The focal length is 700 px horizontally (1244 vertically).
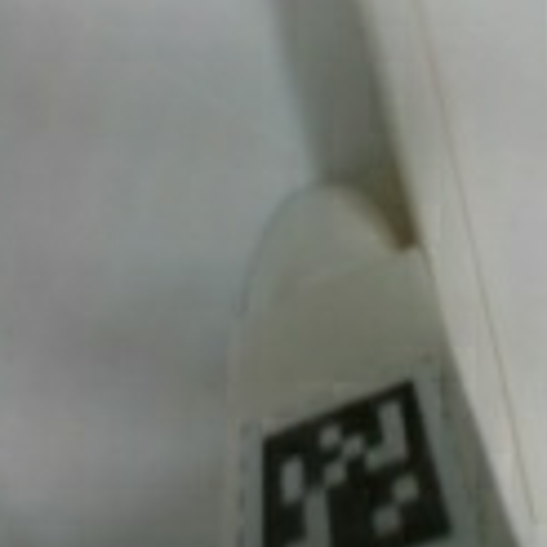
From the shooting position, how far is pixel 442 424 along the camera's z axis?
79 millimetres

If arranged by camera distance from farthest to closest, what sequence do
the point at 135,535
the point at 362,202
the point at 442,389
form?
the point at 135,535 > the point at 362,202 > the point at 442,389

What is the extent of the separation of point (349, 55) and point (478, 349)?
40mm

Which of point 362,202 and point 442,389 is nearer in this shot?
point 442,389

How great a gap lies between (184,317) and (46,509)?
0.125 ft

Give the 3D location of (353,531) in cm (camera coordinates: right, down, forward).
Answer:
(0.9, 1.6, 7.8)

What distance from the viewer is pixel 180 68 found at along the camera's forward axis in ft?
0.434

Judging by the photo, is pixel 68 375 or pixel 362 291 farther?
pixel 68 375

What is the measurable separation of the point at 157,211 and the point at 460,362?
0.060 meters

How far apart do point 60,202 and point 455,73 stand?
7.6 centimetres

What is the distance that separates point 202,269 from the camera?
0.140m

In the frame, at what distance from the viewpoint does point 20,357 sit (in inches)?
5.64

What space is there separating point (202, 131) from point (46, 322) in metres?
0.038

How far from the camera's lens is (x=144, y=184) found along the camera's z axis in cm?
13.6

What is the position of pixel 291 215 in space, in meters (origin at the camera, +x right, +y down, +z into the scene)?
(0.003, -0.006, 0.132)

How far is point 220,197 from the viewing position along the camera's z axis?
0.137 meters

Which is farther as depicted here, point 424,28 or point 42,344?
point 42,344

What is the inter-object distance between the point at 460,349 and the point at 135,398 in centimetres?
6.6

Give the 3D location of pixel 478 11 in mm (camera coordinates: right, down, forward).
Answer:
(31, -22, 105)

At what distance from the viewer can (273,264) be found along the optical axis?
130mm

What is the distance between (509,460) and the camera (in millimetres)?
121

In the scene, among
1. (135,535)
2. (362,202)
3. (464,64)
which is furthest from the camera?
(135,535)

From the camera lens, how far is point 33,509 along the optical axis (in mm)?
150
